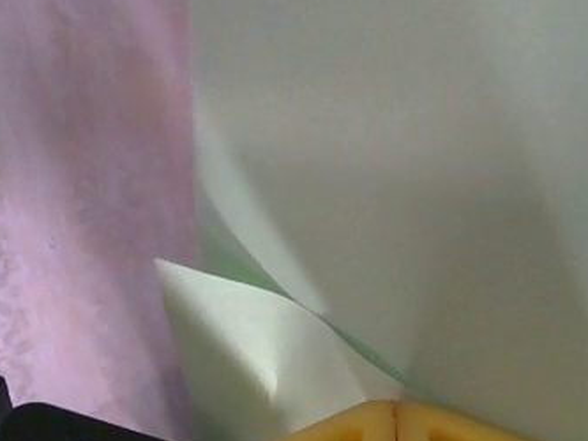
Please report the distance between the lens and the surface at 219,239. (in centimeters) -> Roughly 12.9 centimeters.
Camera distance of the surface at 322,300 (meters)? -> The surface at 322,300 sits about 0.105 meters away.
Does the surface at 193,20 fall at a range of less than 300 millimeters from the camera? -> yes
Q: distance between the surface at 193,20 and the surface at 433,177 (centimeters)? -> Best guess: 5.7 centimeters.
